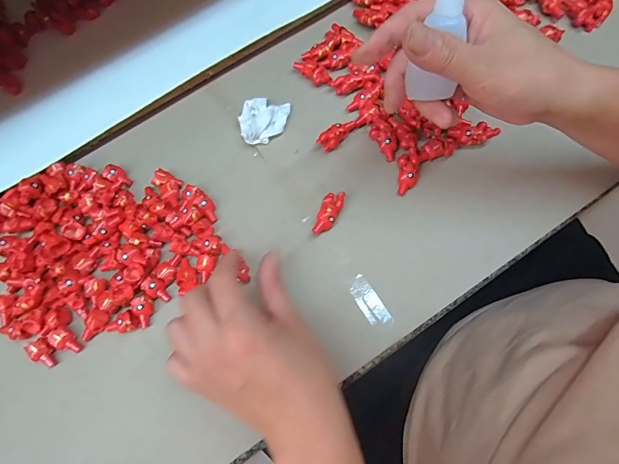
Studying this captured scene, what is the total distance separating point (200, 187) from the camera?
347 millimetres

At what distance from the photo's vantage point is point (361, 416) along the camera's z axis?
0.426m

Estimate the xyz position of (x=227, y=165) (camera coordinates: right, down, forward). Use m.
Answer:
(-0.079, -0.064, 0.353)

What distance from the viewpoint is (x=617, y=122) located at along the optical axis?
24.1 cm

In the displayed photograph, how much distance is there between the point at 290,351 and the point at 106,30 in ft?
1.334

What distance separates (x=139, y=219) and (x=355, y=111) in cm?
22.2

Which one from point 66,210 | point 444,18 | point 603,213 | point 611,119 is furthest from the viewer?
point 603,213

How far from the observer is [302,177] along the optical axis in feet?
1.141

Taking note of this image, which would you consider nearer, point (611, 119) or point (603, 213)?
point (611, 119)

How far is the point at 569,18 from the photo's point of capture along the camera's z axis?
385 millimetres

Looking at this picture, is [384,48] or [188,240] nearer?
[384,48]

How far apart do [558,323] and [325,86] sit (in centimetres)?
29.8

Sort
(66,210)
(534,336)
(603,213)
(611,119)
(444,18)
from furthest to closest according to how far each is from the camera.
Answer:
(603,213)
(66,210)
(534,336)
(611,119)
(444,18)

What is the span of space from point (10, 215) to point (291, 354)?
0.969 feet

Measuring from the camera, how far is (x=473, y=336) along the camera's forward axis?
357mm

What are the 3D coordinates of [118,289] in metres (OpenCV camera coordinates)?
(-0.154, 0.046, 0.298)

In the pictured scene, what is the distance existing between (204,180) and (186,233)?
0.181 ft

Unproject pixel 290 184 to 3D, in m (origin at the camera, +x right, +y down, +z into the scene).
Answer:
(-0.017, -0.044, 0.345)

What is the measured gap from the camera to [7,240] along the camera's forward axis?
1.086 feet

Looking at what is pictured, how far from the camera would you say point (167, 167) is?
0.355m

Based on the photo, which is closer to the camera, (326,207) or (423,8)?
(423,8)

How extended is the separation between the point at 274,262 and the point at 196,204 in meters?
0.100

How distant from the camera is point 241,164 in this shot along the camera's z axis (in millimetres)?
353
